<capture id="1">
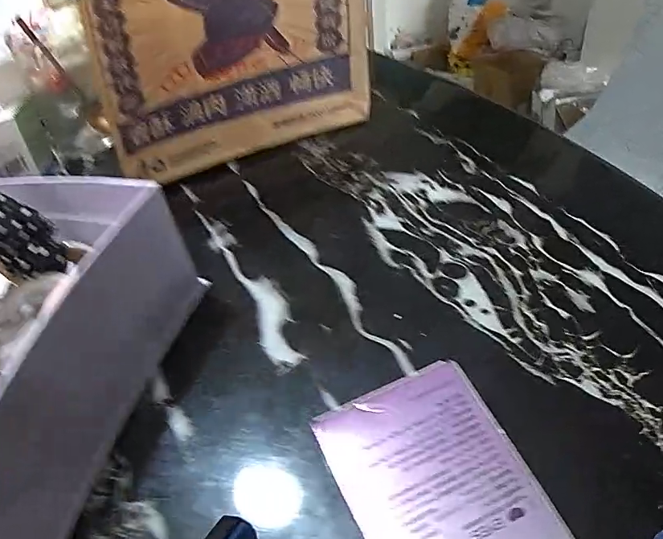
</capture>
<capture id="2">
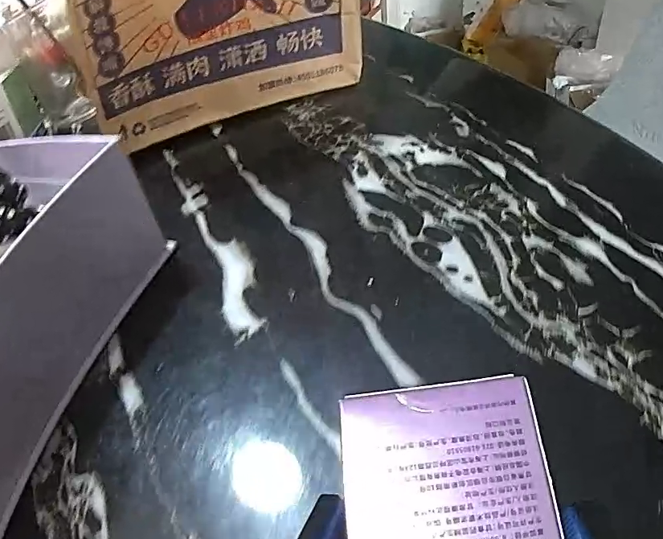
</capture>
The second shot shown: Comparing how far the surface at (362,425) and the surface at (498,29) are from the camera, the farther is the surface at (498,29).
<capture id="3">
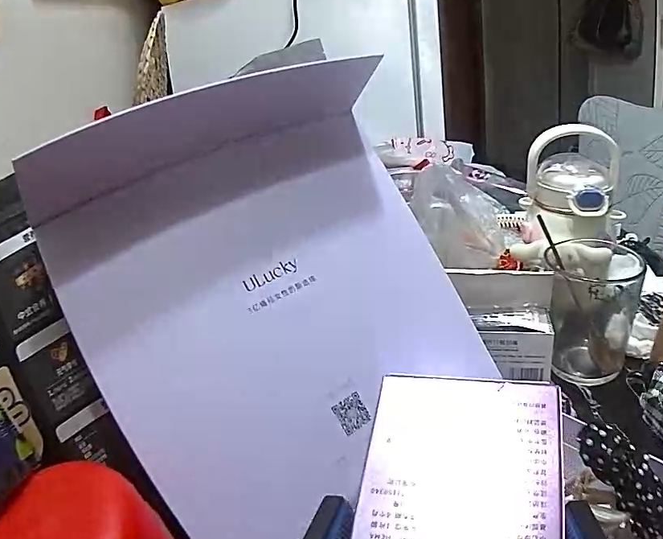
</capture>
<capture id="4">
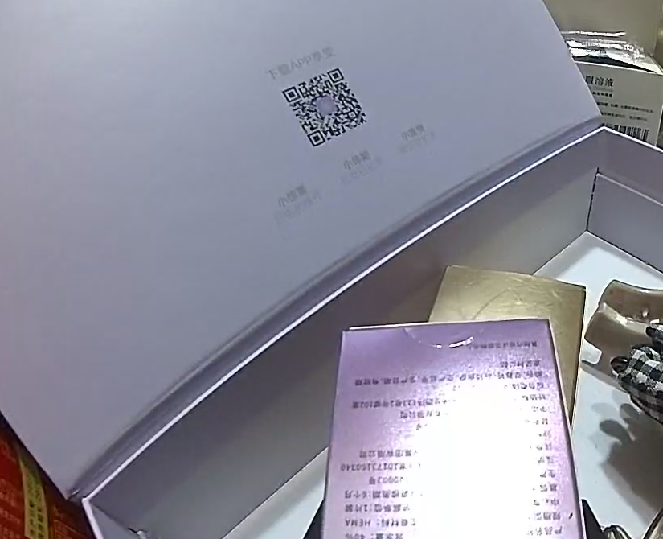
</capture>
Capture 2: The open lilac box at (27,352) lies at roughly 14.4 cm from the camera.
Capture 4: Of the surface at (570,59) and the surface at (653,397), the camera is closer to the surface at (653,397).
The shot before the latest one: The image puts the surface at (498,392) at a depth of 12.0 cm.
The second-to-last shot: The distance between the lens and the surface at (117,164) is 24.6 cm.
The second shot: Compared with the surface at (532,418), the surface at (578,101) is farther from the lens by 120.0 cm.
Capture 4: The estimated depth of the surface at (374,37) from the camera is 13.8 cm.
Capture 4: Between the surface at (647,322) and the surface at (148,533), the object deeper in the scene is the surface at (647,322).
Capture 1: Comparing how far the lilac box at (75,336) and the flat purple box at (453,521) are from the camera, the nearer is the flat purple box.
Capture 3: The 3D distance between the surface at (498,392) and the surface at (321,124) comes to 25.2 cm.
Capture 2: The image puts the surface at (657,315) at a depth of 14.6 cm.
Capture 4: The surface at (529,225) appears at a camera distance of 17.1 cm.
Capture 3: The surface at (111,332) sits 23.3 cm from the camera.
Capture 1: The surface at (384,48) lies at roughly 198.0 cm from the camera.
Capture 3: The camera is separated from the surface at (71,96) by 62.1 cm.
